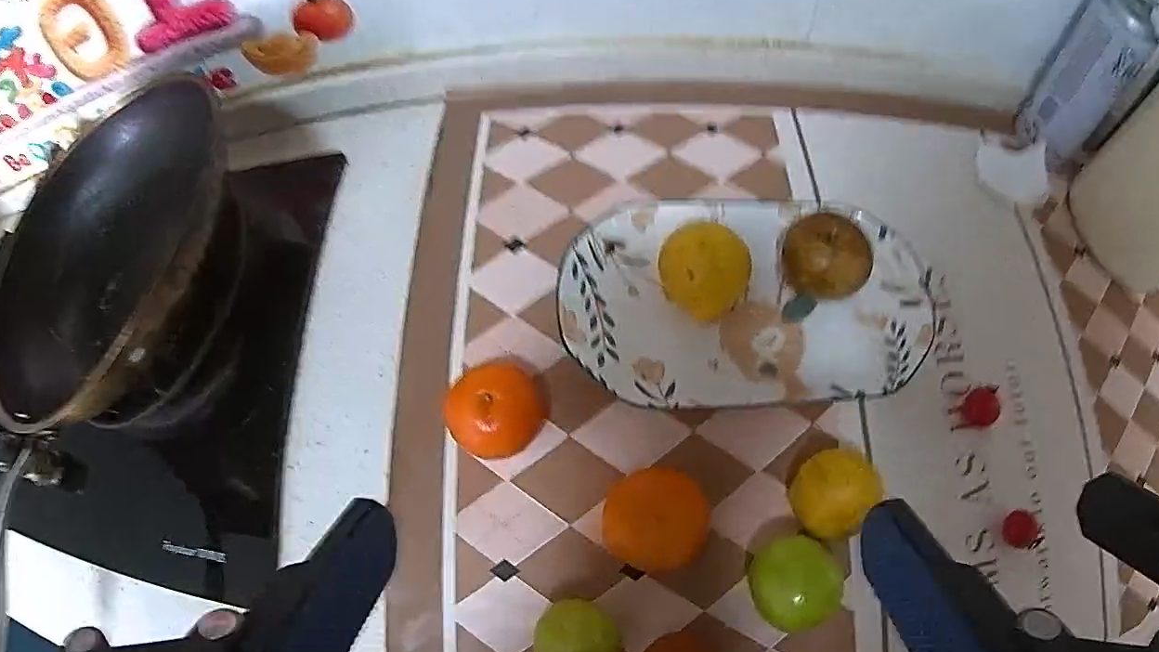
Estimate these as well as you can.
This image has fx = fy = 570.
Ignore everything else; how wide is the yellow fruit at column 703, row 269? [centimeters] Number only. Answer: 6.4
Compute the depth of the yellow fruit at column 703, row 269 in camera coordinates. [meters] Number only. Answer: 0.357
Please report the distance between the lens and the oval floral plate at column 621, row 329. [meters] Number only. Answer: 0.397
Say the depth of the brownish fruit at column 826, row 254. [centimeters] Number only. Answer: 36.0
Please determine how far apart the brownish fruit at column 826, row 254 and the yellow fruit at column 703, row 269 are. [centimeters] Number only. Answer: 8.5
